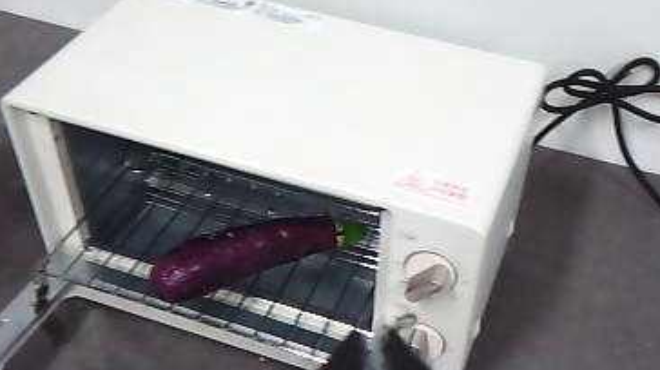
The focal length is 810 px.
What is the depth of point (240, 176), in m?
0.763
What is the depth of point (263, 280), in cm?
68.3
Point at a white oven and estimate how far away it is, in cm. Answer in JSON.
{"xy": [205, 109], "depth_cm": 59.2}
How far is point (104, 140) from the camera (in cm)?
69.2
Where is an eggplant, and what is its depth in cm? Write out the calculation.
Pixel: (205, 263)
Edge pixels: (152, 282), (333, 219)
Span in the image = √((333 − 152)² + (282 − 219)²) = 192 px
Real span ≈ 14.8 cm
Depth = focal length × real span / span in the image = 810 × 14.8 / 192 = 62.4 cm
